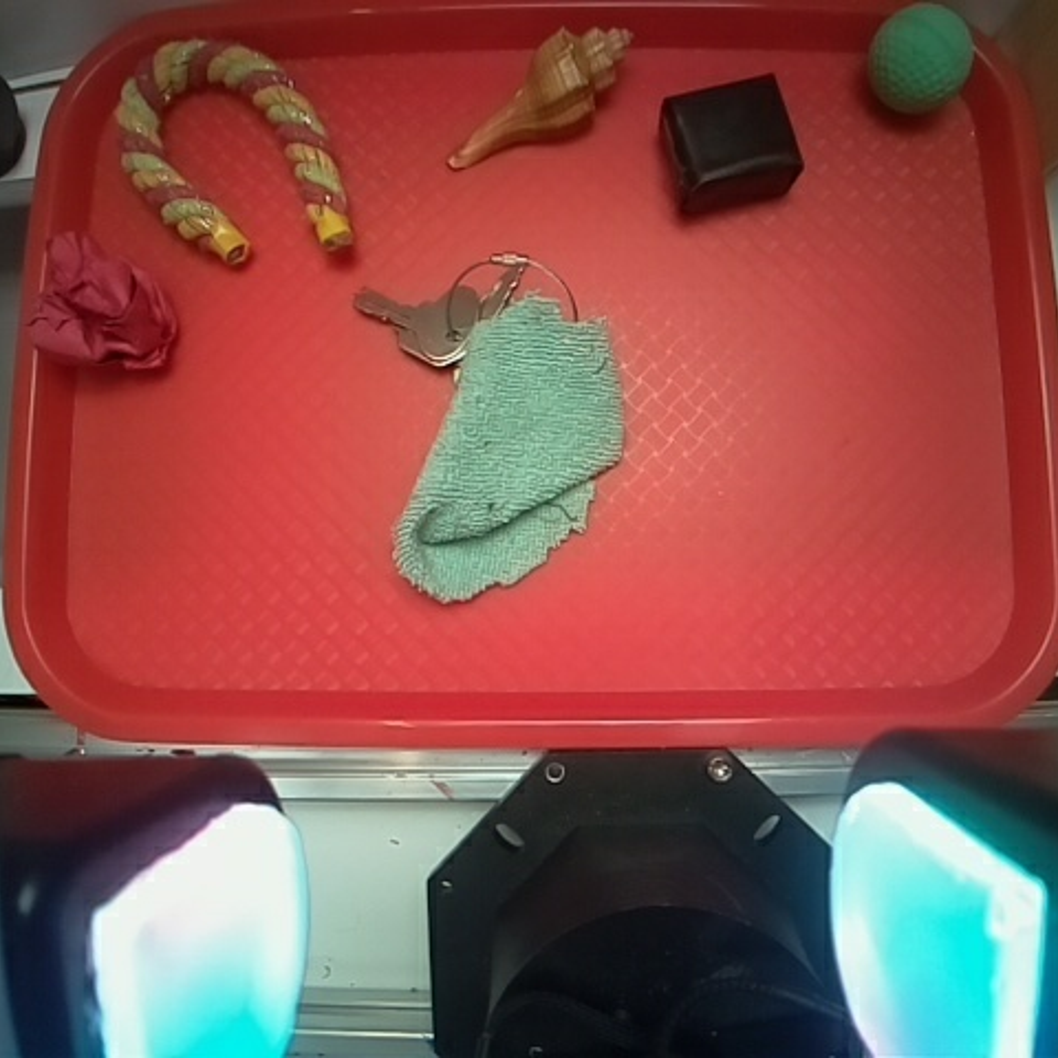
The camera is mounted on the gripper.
the pale blue nubby terry cloth seen at (516, 452) span across:
66mm
camera-to-pale blue nubby terry cloth seen at (516, 452) distance:
293mm
the pale blue nubby terry cloth seen at (516, 452) real-world length:
122mm
the metal keys seen at (437, 314) range from camera:
304mm
